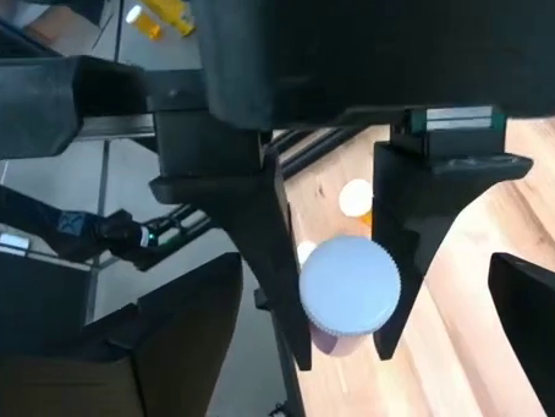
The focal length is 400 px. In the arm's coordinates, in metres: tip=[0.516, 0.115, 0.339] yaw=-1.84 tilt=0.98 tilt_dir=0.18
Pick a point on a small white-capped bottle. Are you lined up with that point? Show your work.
Small white-capped bottle: at (349, 286)
Going straight down, the gripper lands at: (370, 268)
Gap right in the image ≈ -0.005 m
Gap up in the image ≈ -0.005 m
Image right, in the arm's axes = (cos(yaw), sin(yaw)) = (cos(-1.84), sin(-1.84)) = (-0.266, -0.964)
Image up, in the arm's axes = (-sin(yaw), cos(yaw)) = (0.964, -0.266)
Move = gap right · image right + gap up · image up = -0.005 · (-0.266, -0.964) + (-0.005) · (0.964, -0.266) = (-0.003, 0.006) m
Goal = tip + move = (0.516, 0.115) + (-0.003, 0.006) = (0.513, 0.121) m
Distance to move = √((-0.003)² + 0.006²) = 0.007 m
Lined up (within 0.02 m)? 0.007 < 0.02, so yes
